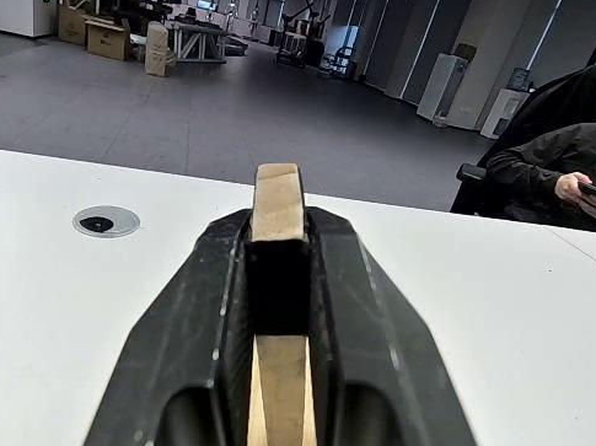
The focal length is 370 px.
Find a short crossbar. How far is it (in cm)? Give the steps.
Pixel: (278, 211)
Edge pixels: (253, 203), (304, 203)
Size in the image = 304 - 253 = 51 px
Real size ≈ 1.2 cm
Distance from the camera = focal length · real size / size in the image = 370 · 1.2 / 51 = 8.7 cm
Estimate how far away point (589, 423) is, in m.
0.27
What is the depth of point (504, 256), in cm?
50.0
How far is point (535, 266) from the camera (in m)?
0.50
